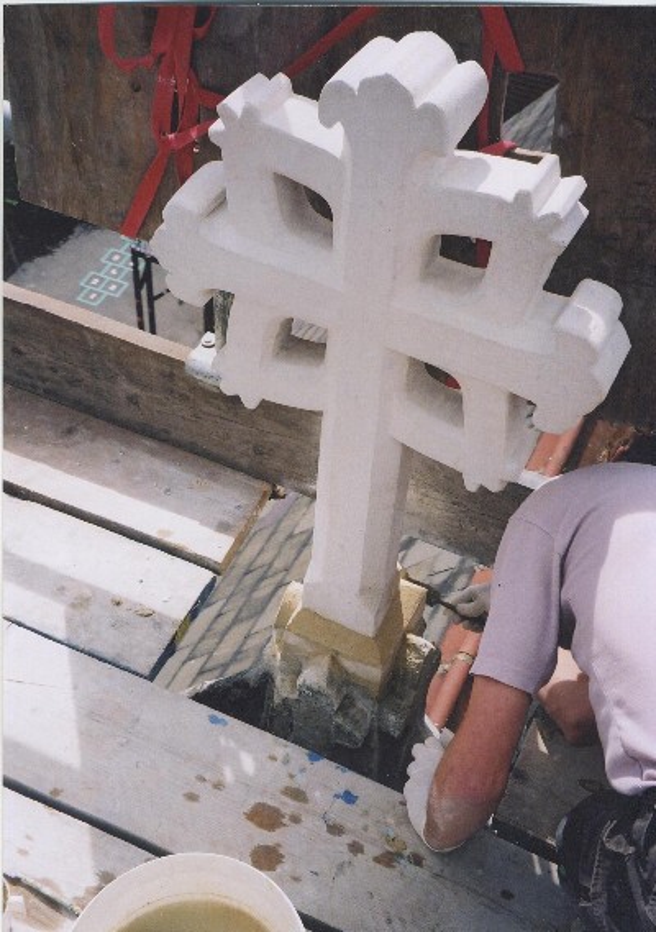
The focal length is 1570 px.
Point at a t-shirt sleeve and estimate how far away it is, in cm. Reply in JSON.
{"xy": [522, 609], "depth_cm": 224.2}
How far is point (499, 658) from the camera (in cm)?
221.7
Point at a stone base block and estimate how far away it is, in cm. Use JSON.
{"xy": [350, 681], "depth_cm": 248.8}
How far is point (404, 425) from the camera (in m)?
2.195
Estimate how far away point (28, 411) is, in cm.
292.2
